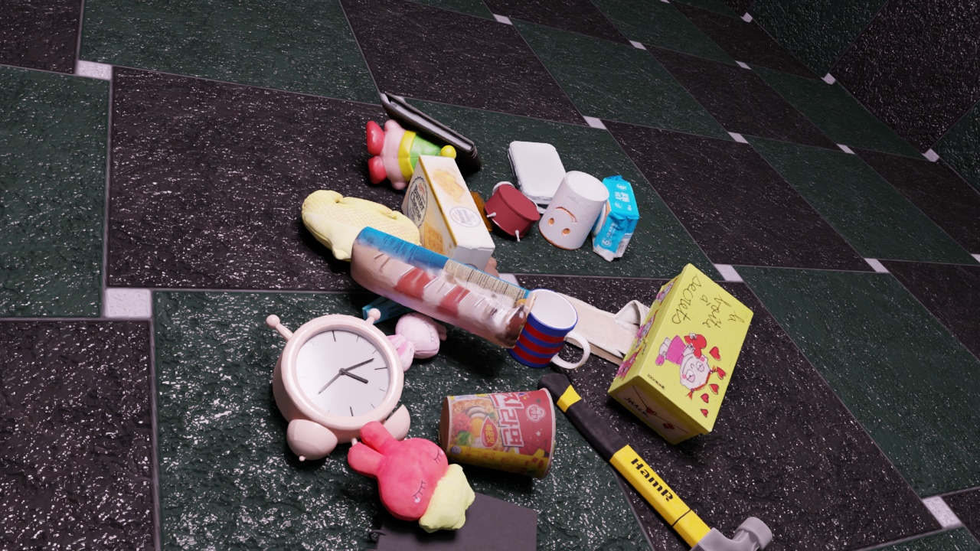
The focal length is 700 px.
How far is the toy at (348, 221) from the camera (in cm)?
96.4
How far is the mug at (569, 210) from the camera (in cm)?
116.4
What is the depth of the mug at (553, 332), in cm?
92.6
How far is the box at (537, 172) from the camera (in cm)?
128.2
